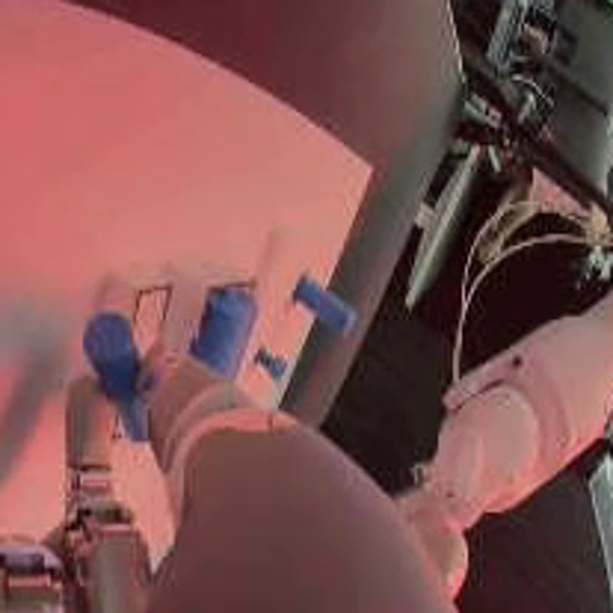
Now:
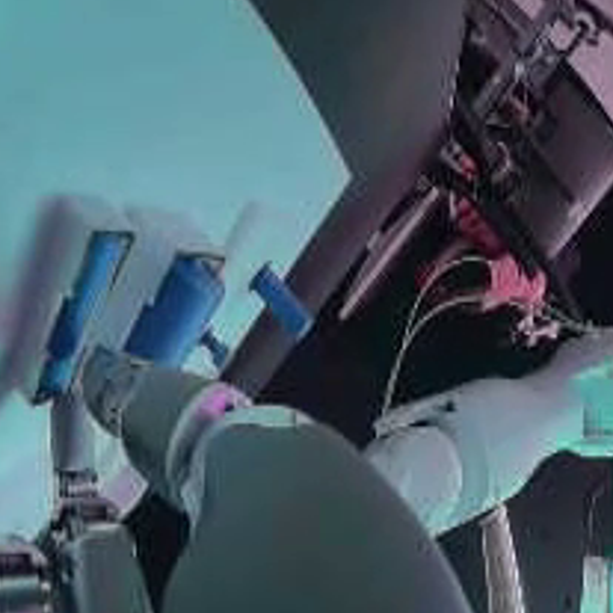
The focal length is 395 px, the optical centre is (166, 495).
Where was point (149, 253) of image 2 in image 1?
[187, 295]
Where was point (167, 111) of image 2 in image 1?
[178, 181]
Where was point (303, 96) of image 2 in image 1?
[297, 120]
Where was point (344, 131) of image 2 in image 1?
[349, 133]
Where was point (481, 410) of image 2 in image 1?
[551, 355]
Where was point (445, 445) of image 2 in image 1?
[518, 401]
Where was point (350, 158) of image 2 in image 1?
[366, 153]
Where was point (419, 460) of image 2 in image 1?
[491, 424]
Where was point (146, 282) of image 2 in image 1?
[189, 320]
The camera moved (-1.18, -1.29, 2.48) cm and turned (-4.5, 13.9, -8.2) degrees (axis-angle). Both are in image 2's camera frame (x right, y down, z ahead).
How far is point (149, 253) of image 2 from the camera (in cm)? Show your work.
Same point in image 1: (187, 295)
Lens distortion: too large to triangulate
Estimated depth: about 11.7 cm
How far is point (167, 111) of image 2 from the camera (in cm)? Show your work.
Same point in image 1: (178, 181)
Lens distortion: too large to triangulate
Estimated depth: about 9.5 cm
